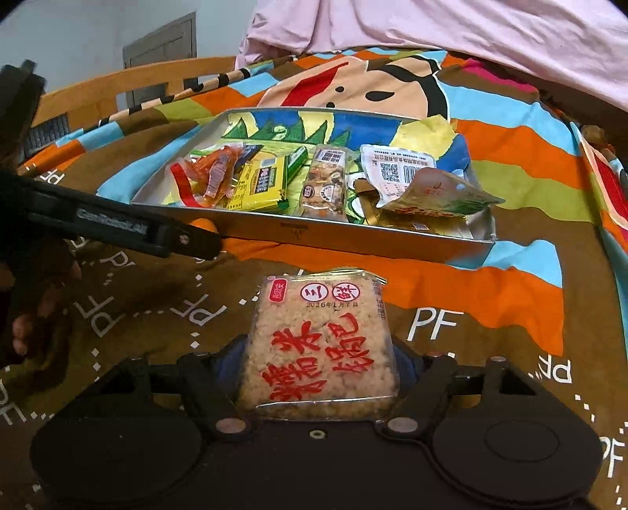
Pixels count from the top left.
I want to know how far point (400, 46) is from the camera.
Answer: Roughly 18.8 inches
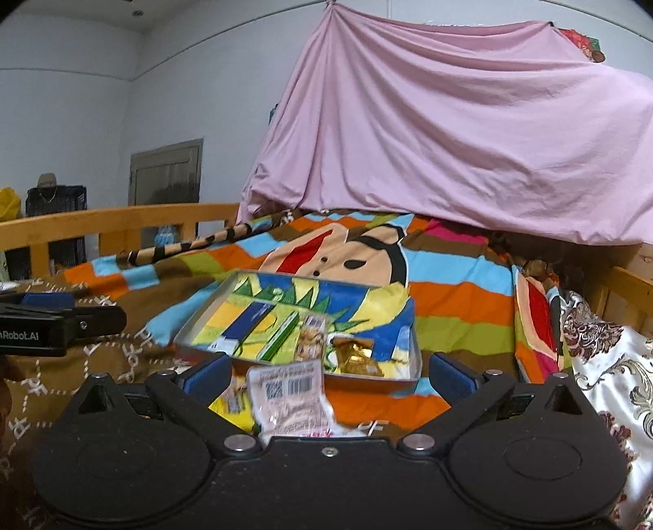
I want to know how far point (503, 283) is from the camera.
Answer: Roughly 21.7 inches
